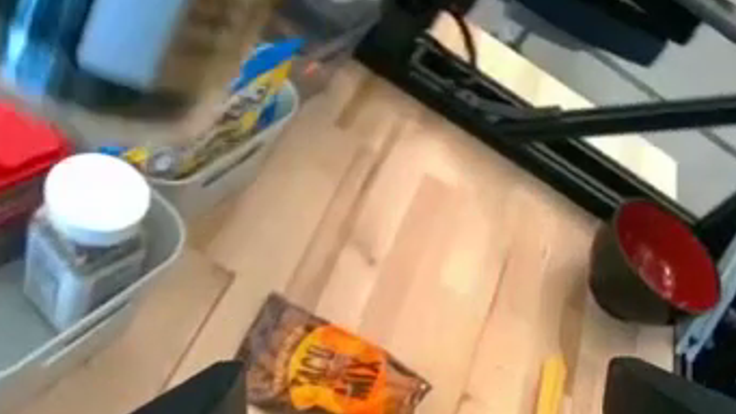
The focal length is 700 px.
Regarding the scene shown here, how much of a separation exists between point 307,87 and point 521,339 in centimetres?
26.5

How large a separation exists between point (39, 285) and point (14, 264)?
0.048 meters

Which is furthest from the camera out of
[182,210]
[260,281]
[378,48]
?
[378,48]

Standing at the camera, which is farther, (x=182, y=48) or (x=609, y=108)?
(x=609, y=108)

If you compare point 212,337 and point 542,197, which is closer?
point 212,337

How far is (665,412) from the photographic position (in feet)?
0.285

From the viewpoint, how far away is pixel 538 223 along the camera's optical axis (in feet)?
2.084

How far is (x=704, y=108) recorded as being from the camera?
1.930 feet

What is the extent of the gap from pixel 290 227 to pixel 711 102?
36.5 cm

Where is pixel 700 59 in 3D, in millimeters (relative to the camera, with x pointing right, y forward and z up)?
(1373, 2935, 605)

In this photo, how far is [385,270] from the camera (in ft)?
1.701

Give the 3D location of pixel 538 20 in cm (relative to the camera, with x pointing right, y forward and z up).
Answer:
(42.6, 178.8, 46.2)

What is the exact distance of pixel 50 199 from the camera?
12.10 inches

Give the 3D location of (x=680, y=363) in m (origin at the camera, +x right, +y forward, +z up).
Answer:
(0.277, 0.608, -0.139)

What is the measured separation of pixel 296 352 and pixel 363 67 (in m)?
0.312

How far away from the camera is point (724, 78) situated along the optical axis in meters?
2.933

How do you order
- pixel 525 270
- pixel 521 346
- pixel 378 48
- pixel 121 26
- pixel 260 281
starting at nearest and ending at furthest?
pixel 121 26 → pixel 260 281 → pixel 521 346 → pixel 525 270 → pixel 378 48

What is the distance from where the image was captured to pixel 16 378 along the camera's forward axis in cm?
28.8

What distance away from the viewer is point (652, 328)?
616mm

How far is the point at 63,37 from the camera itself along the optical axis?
0.418 ft

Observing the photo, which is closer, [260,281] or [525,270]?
[260,281]

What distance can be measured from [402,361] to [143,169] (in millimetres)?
217
